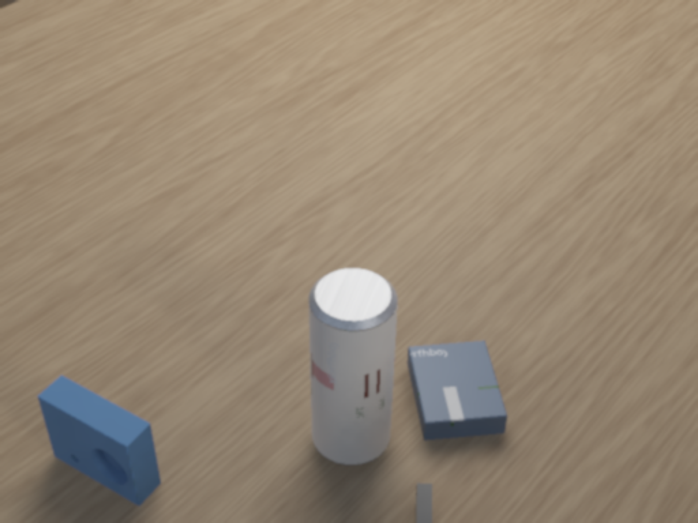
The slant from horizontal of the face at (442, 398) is 0°.
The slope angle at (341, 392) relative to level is 90°.
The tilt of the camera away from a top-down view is 48°.
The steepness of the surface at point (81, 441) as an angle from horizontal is 90°.
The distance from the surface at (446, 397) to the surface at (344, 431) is 9cm.
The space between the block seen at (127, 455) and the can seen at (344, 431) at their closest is 10cm.
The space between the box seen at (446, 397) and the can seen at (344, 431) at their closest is 2cm.
